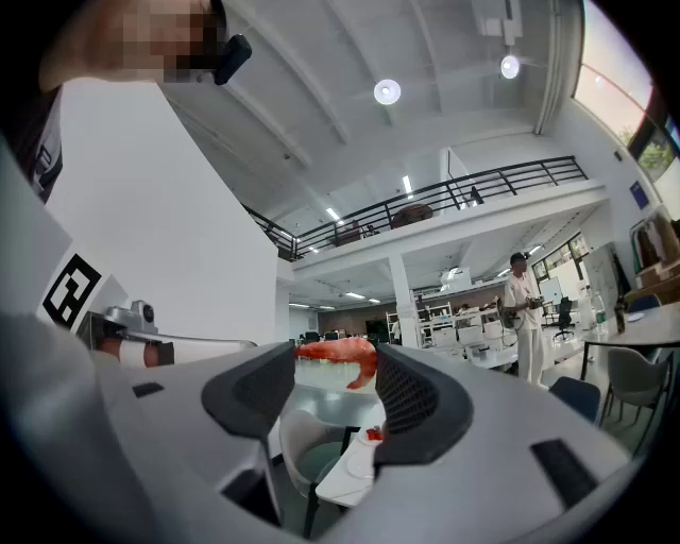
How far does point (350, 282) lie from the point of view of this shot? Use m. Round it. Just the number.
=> 5.0
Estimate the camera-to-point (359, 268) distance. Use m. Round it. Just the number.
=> 3.2
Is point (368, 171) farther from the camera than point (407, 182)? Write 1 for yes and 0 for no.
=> 0
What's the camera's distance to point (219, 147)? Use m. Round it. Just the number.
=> 3.1
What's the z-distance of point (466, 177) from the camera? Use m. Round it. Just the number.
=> 2.5
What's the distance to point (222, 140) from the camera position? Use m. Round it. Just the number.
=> 3.0
